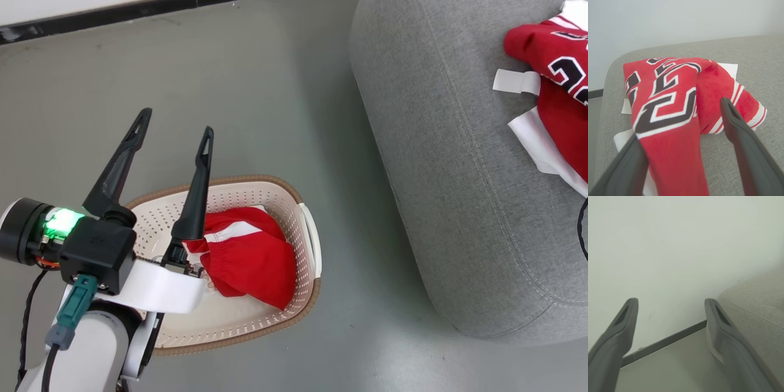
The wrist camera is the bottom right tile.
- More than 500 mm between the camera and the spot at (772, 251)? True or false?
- true
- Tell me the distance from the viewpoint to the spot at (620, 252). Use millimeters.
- 553 mm
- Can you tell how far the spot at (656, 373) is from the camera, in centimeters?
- 69.0 cm
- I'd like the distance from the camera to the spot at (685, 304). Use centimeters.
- 80.6 cm
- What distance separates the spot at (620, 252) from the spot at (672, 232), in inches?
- 8.1 in
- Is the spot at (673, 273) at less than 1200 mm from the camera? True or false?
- true
